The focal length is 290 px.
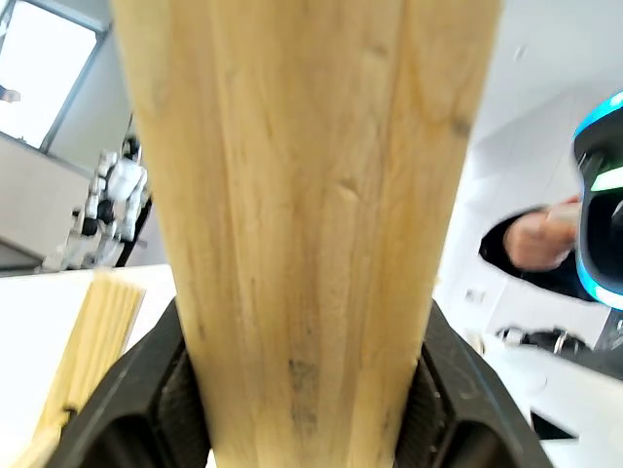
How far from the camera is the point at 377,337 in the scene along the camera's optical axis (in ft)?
0.179

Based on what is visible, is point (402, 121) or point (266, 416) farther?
point (266, 416)

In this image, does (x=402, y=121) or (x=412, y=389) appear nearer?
(x=402, y=121)

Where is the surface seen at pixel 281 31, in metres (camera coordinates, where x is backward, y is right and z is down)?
(-0.035, -0.003, -0.026)

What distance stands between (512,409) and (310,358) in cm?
3.7

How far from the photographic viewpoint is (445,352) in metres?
0.062

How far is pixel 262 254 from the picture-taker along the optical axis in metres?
0.049

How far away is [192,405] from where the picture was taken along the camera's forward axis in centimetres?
6.1

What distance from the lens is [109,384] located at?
0.180ft

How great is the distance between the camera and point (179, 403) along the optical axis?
0.186ft

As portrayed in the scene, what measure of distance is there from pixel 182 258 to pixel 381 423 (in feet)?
0.171

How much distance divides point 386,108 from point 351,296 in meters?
0.029

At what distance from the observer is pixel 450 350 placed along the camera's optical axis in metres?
0.062

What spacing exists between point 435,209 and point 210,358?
0.161 feet

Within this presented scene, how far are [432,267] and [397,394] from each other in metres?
0.028

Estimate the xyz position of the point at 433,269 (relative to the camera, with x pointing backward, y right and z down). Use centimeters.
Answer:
(-5.2, 2.2, 0.2)

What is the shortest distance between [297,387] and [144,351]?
3.2cm

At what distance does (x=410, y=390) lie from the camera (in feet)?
0.200

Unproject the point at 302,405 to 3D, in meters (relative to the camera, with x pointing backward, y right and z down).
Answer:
(-0.059, -0.002, 0.030)

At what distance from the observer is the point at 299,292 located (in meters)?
0.051
